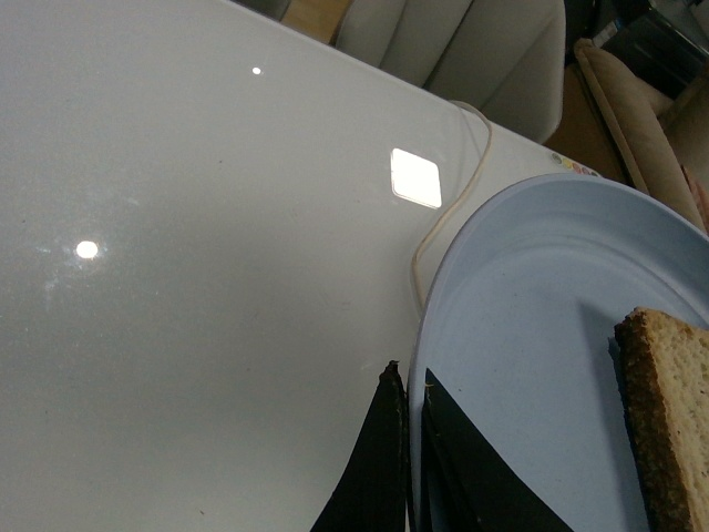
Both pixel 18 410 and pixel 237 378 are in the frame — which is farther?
pixel 237 378

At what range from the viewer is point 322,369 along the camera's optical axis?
394mm

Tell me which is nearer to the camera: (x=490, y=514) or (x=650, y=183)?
(x=490, y=514)

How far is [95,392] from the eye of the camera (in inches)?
11.88

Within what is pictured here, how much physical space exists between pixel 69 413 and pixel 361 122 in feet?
1.501

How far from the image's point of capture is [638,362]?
14.2 cm

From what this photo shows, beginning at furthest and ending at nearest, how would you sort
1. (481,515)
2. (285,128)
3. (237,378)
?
(285,128) → (237,378) → (481,515)

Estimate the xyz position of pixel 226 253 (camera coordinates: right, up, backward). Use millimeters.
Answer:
(-116, 17, -400)

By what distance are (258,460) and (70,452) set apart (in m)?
0.125

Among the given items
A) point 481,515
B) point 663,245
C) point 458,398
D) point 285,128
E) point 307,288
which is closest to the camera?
point 481,515

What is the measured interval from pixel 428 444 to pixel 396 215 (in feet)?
1.514

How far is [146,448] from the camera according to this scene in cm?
30.2

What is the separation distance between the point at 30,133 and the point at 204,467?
30.7 cm

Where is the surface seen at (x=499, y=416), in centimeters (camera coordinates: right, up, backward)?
(3.8, -3.8, -11.7)

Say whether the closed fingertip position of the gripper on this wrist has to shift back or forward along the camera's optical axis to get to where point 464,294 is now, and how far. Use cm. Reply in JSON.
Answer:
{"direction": "forward", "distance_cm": 2.4}

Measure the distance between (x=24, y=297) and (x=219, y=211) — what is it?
169 millimetres

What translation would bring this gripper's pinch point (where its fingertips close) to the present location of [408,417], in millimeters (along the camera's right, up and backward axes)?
(1, -6, 19)

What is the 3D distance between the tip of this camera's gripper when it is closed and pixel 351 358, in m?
0.318

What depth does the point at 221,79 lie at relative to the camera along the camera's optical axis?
0.499 m

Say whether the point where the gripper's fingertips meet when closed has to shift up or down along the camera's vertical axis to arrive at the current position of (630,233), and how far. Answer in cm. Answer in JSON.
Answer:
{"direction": "up", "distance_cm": 3.6}

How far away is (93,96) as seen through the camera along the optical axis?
410 mm

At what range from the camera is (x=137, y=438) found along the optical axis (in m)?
0.302

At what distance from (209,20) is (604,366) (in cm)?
57.8

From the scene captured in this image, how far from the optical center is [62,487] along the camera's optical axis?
0.272m

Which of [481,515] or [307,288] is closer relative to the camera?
[481,515]

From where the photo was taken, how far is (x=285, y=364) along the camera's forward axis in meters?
0.379

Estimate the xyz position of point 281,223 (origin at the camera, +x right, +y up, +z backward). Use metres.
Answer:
(-0.073, 0.049, -0.445)
